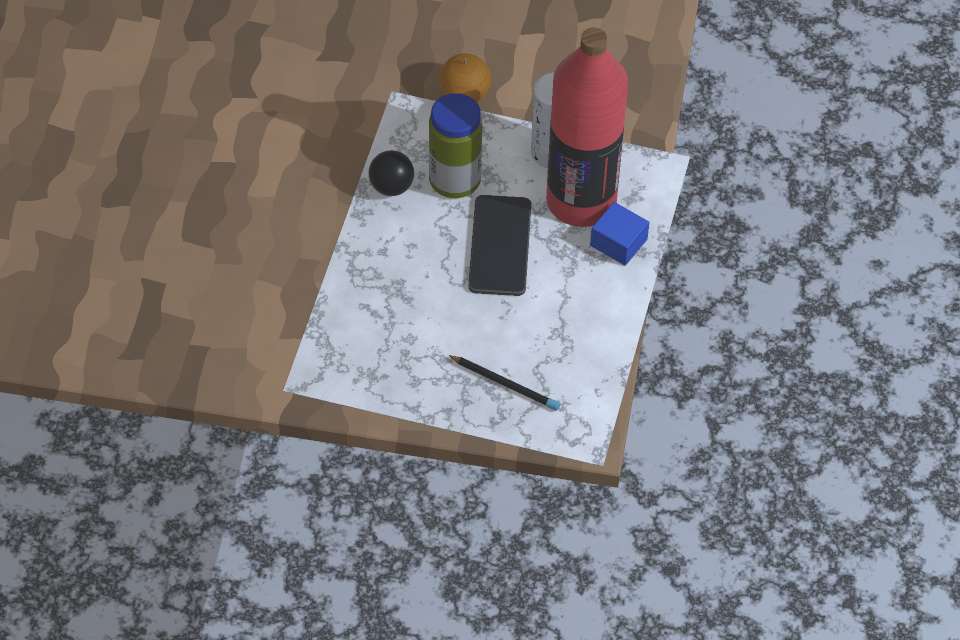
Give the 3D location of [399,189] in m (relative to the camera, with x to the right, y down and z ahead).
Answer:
(-0.099, -0.160, 3.411)

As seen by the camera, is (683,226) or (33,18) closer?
(33,18)

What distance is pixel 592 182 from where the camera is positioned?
3.346m

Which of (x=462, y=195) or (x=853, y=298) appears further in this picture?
(x=853, y=298)

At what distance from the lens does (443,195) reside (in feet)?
11.272

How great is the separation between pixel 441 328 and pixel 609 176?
0.274m

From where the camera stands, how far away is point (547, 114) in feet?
11.080

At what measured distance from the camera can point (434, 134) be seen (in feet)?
10.987

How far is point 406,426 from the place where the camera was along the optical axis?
10.690 ft

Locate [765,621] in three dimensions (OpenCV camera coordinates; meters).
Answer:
(0.394, 0.416, 3.833)

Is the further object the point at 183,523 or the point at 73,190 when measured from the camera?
the point at 183,523

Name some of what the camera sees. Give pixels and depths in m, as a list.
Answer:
- jar (455, 145): 3.346 m
- pencil (507, 382): 3.282 m

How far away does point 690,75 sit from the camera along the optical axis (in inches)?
171.88

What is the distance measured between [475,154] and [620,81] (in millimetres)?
236

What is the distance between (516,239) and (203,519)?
769 mm

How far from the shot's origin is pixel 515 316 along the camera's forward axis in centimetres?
334.6

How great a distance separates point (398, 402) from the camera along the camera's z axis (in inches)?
128.97

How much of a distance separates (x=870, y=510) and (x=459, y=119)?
974mm
